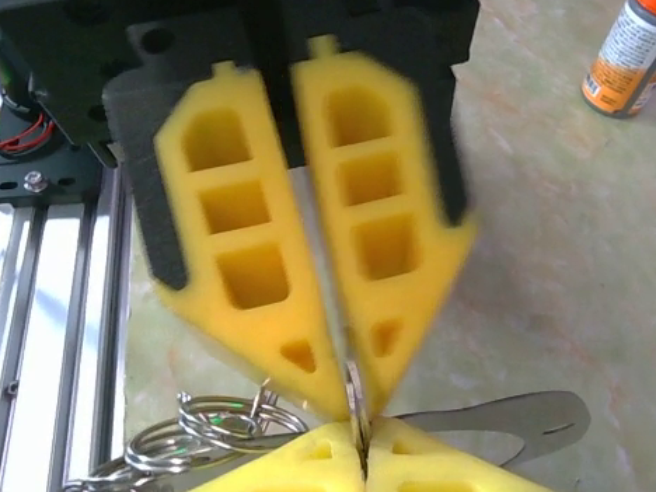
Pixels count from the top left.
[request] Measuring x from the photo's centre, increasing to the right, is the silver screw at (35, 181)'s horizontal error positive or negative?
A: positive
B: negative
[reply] B: negative
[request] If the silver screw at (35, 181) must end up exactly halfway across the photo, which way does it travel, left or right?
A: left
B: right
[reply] B: right
